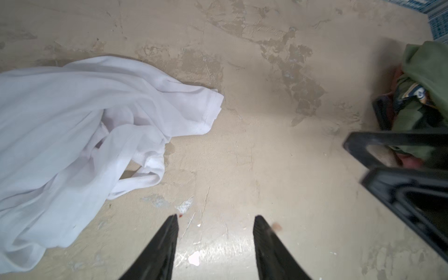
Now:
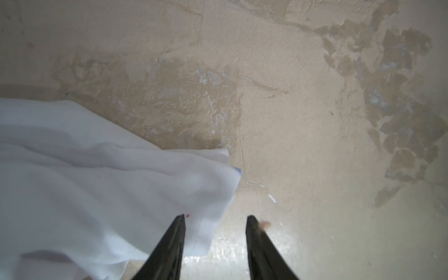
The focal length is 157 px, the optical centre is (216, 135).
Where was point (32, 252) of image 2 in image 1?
[137, 115]
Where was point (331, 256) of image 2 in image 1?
[271, 148]
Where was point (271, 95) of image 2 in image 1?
[237, 69]
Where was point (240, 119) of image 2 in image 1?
[222, 78]
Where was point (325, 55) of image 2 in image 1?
[262, 53]
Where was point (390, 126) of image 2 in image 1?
[296, 88]
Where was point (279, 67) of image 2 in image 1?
[240, 56]
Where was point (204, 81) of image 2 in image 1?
[205, 60]
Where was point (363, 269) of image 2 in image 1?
[288, 156]
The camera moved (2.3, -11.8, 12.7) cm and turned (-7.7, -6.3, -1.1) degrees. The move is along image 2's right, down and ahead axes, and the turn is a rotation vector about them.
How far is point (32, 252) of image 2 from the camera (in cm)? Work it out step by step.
Match in image 1: (137, 115)
Lens distortion: small, but non-square pixels can throw off triangulation
Estimated depth ≈ 8.9 cm
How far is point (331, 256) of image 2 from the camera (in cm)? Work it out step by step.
Match in image 1: (271, 148)
Lens distortion: small, but non-square pixels can throw off triangulation
Estimated depth ≈ 14.6 cm
